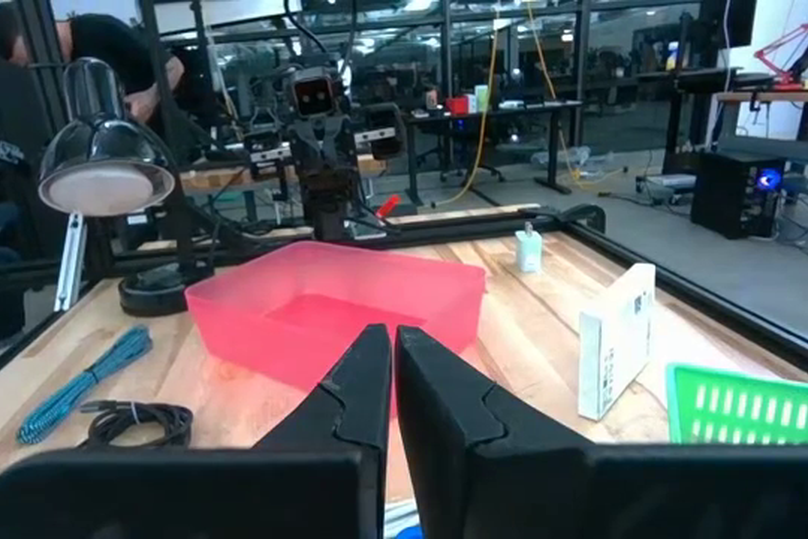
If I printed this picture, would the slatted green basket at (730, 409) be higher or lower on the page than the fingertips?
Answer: The slatted green basket at (730, 409) is lower in the picture.
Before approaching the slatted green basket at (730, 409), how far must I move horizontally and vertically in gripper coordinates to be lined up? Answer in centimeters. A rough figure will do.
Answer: It's 22 cm to the right and 13 cm down in the gripper's frame.
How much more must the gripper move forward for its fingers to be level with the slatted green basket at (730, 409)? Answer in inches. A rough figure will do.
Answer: About 6 in.
